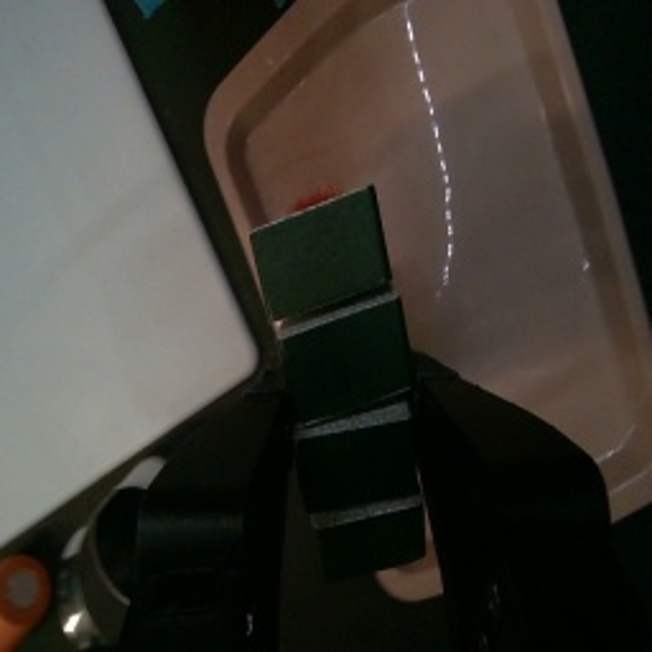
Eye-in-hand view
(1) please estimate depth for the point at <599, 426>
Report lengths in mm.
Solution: about 195 mm
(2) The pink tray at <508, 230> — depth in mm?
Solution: about 187 mm
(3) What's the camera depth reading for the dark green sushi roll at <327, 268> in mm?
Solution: about 107 mm
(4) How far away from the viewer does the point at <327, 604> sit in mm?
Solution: about 233 mm
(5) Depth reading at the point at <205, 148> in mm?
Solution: about 200 mm
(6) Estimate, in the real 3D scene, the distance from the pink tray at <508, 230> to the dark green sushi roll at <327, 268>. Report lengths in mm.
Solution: about 118 mm
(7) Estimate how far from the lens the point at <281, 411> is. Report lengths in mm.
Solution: about 107 mm
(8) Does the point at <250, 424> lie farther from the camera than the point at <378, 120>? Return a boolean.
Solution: false
